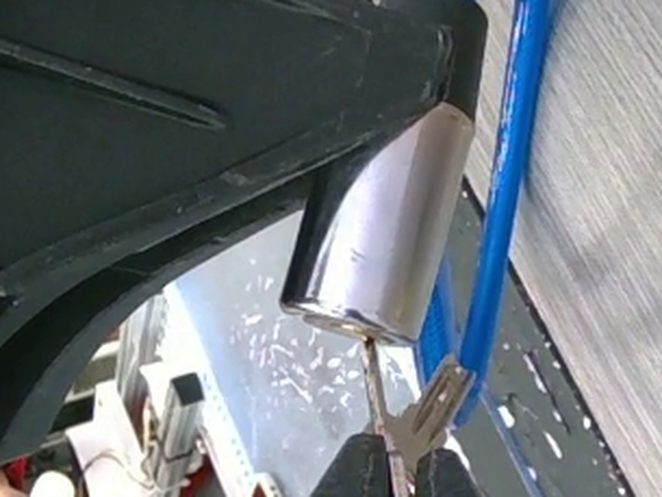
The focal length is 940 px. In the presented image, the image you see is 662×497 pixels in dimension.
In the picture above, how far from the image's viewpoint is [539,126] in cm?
36.4

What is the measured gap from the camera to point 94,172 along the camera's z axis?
0.505 feet

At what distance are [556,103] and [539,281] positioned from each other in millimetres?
76

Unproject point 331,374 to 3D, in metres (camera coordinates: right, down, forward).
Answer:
(0.001, 0.081, 0.598)

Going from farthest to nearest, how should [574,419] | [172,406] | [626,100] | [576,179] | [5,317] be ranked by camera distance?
[172,406] → [574,419] → [576,179] → [626,100] → [5,317]

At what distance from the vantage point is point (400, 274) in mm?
153

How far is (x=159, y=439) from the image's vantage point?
0.98 meters

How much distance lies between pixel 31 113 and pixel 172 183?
0.03 meters

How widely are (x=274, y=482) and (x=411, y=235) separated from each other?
63.0 centimetres

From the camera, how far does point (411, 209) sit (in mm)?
154

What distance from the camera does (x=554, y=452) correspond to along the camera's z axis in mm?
402

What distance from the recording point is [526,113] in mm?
359

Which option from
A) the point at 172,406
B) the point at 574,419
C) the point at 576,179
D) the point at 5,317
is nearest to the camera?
the point at 5,317

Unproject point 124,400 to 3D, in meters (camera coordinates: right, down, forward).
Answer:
(-0.235, 0.178, 1.102)

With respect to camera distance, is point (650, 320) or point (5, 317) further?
point (650, 320)

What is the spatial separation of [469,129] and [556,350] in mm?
245

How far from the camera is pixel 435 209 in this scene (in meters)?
0.16

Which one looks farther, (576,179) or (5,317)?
(576,179)

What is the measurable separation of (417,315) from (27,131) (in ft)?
0.23

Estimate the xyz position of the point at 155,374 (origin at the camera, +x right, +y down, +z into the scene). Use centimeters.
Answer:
(-17.7, 13.1, 97.6)

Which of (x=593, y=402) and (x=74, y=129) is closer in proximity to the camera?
(x=74, y=129)

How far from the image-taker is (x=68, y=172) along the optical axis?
15.4cm

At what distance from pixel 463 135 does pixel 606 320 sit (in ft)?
0.71
